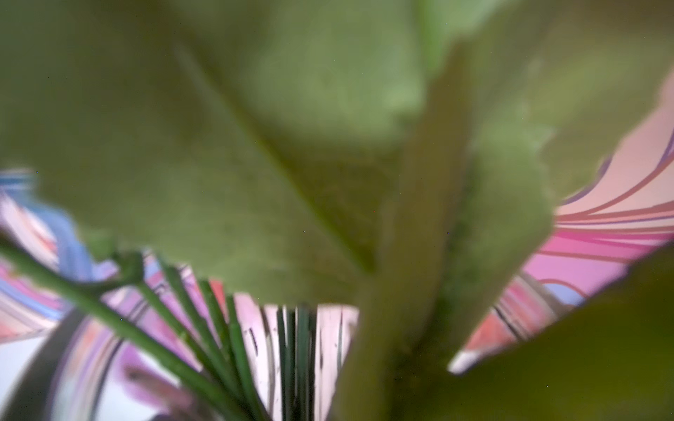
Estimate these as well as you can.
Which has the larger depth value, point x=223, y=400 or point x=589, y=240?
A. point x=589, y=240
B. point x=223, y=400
A. point x=589, y=240

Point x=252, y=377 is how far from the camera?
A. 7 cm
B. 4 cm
A. 7 cm

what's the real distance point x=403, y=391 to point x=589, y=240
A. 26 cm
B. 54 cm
A. 26 cm

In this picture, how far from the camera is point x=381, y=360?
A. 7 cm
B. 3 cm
A. 7 cm

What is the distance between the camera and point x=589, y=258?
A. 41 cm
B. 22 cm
B. 22 cm

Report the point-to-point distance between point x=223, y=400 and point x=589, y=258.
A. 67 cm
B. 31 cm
B. 31 cm

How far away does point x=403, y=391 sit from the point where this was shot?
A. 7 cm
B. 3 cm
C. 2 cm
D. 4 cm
A. 7 cm

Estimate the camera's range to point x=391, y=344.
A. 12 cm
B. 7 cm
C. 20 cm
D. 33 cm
B. 7 cm

